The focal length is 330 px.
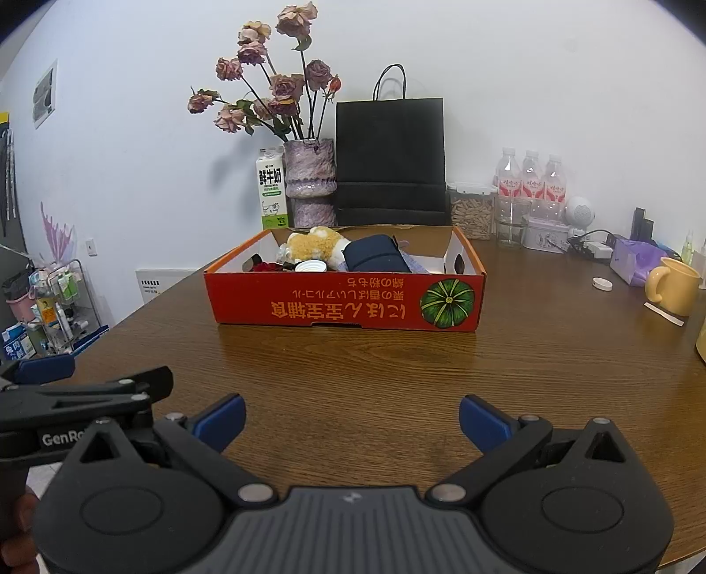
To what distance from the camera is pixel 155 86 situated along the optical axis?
80.3cm

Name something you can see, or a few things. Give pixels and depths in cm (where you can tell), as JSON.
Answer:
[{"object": "small white cap", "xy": [602, 284], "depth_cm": 45.8}, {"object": "yellow mug", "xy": [673, 285]}, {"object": "purple box", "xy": [636, 263]}, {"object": "white lid", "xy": [311, 266]}, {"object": "yellow plush toy", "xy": [316, 245], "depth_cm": 48.5}, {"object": "red cardboard box", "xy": [344, 305], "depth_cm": 36.5}]

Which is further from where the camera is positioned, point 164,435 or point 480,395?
point 480,395

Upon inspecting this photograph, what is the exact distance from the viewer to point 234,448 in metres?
0.231

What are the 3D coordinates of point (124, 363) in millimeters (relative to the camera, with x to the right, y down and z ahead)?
(-287, 55, 336)

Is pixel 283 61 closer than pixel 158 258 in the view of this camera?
Yes

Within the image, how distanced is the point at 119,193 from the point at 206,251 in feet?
1.810

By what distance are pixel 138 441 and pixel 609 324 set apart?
51.0cm

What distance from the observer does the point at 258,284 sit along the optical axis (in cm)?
36.8

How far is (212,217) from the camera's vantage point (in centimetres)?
100.6

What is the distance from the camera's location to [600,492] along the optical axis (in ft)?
0.149

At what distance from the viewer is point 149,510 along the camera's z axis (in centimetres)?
4.3

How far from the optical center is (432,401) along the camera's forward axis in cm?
27.1

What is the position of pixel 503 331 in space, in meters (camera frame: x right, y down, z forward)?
(0.177, 0.015, 0.362)

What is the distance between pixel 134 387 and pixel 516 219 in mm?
755

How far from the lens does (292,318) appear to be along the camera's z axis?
386 millimetres

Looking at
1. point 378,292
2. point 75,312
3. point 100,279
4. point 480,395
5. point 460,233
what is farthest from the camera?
point 75,312

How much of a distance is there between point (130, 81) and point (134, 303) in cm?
103.4
